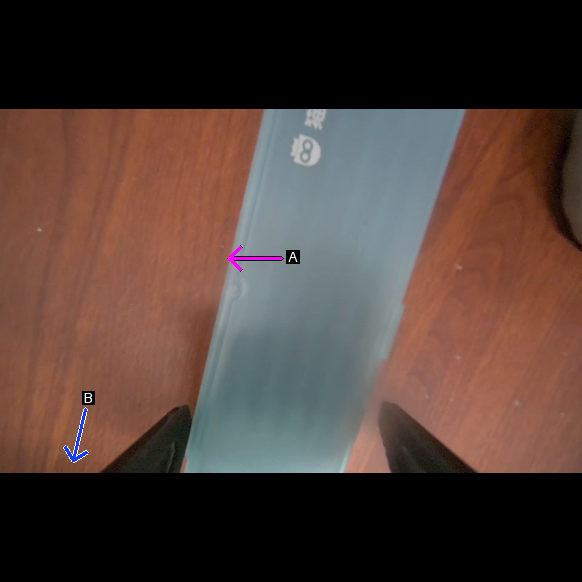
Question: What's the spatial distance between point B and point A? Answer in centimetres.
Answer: Roughly 12.8 cm in a straight line.

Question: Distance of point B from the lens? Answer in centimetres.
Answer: It's about 10.5 cm away.

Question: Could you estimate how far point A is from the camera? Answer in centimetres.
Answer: 9.7 cm from the camera.

